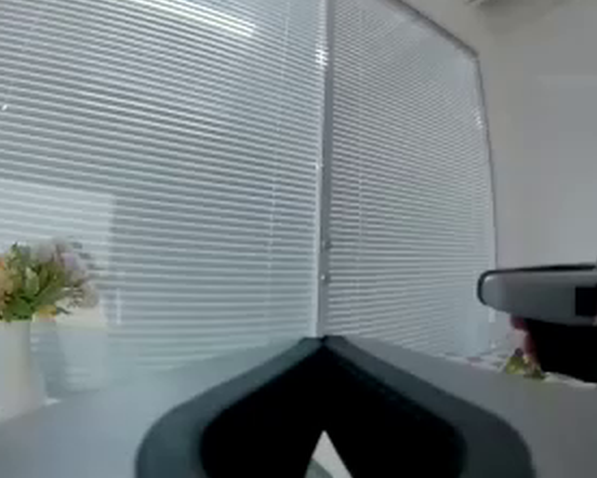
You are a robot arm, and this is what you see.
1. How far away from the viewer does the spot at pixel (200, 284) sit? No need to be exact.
It's about 83 cm away.
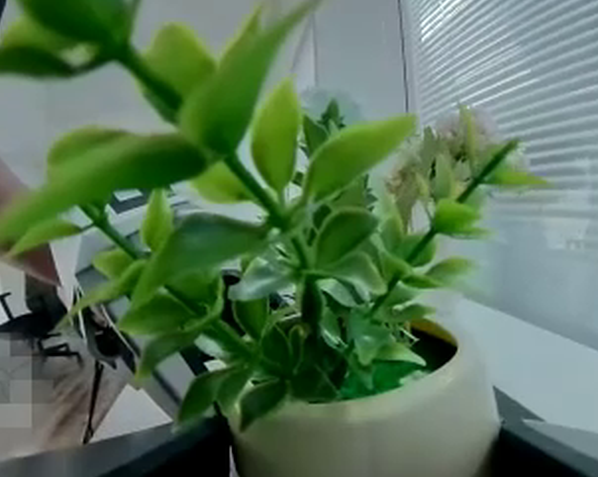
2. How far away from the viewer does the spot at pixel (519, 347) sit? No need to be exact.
It's about 31 cm away.
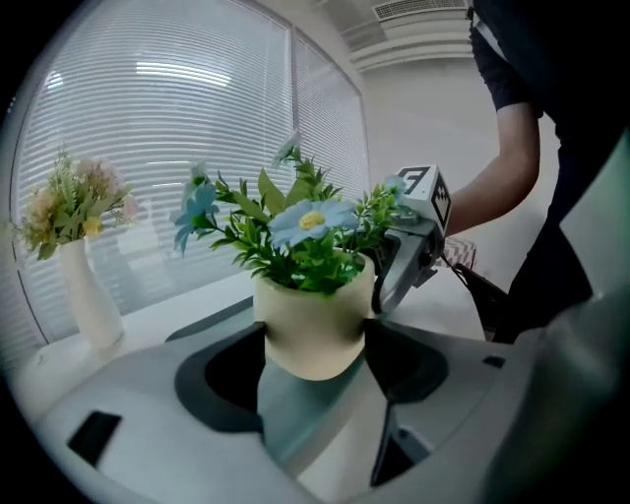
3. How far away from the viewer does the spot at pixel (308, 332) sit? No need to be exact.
It's about 7 cm away.
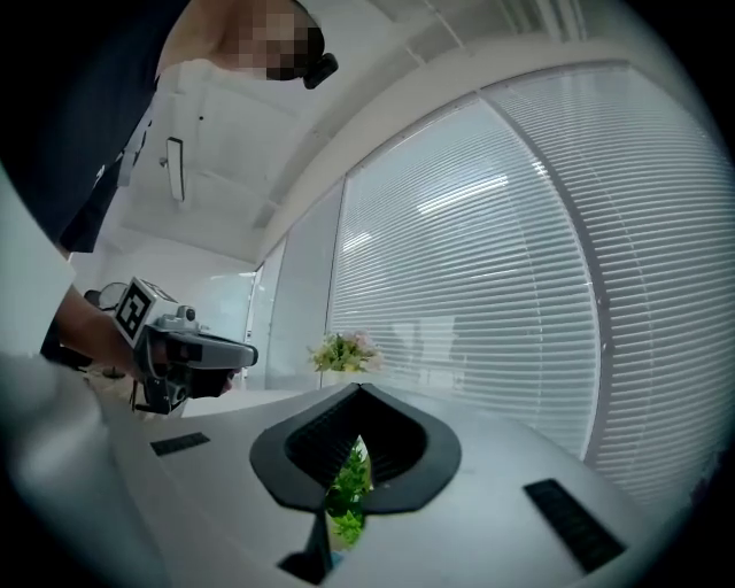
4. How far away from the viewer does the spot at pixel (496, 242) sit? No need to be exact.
It's about 44 cm away.
